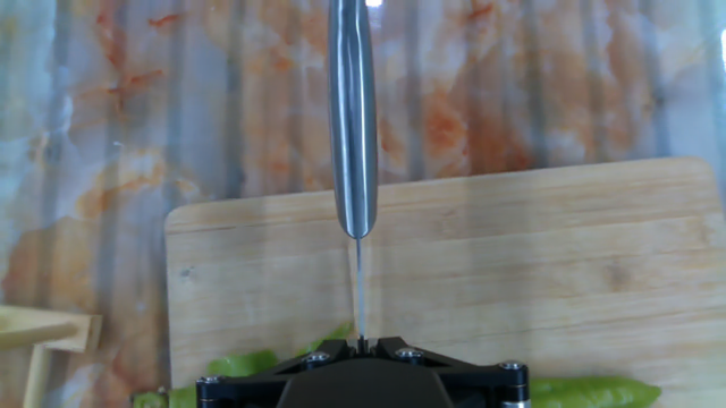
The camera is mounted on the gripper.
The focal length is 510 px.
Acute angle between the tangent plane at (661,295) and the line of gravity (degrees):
90
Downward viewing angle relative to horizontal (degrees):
80
